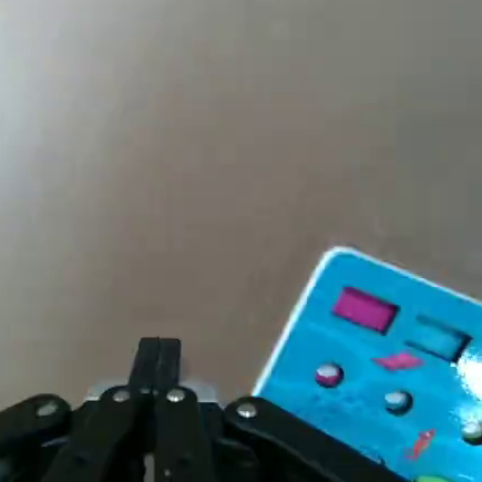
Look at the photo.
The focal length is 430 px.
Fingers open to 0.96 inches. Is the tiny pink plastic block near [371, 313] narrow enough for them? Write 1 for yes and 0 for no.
1
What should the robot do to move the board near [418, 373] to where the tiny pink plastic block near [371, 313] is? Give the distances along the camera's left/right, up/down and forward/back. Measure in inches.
left by 0.8 inches, up by 1.0 inches and back by 0.1 inches
